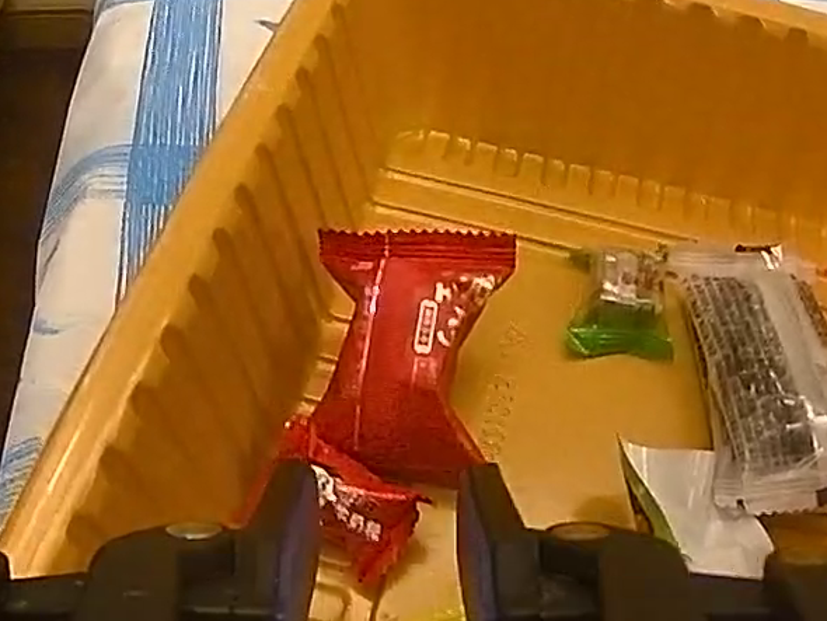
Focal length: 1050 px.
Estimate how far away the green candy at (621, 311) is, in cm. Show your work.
Physical span ≈ 3.0 cm
Edges: (619, 353), (625, 250)
Span in pixels = √((625 − 619)² + (353 − 250)²) = 103 px
Depth = focal length × physical span / span in pixels = 1050 × 3.0 / 103 = 30.6 cm
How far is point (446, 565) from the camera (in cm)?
24.4
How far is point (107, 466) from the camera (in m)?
0.19
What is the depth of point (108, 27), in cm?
38.8
